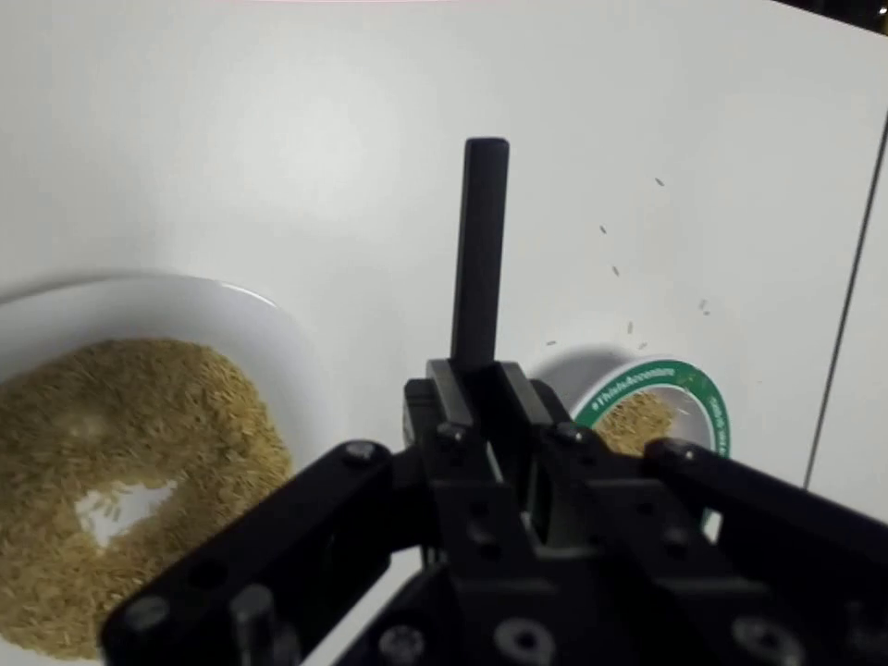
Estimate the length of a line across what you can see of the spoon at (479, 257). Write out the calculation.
Actual size ≈ 5.5 cm
Opposite edges: (471, 370), (488, 138)
Apparent size = √((488 − 471)² + (370 − 138)²) = 233 px
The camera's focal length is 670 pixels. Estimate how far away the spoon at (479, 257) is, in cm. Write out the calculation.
Depth = focal length × actual size ÷ apparent size = 670 × 5.5 ÷ 233 = 15.8 cm
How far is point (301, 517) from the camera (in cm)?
10.2
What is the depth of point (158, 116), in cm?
30.4
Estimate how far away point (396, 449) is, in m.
0.396
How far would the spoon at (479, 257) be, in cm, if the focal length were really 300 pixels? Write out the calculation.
Depth = focal length × actual size ÷ apparent size = 300 × 5.5 ÷ 233 = 7.1 cm
